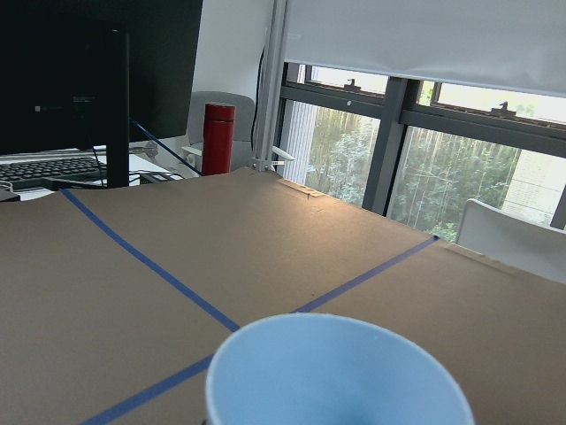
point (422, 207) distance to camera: 86.0 inches
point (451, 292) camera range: 18.6 inches
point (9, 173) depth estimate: 34.3 inches
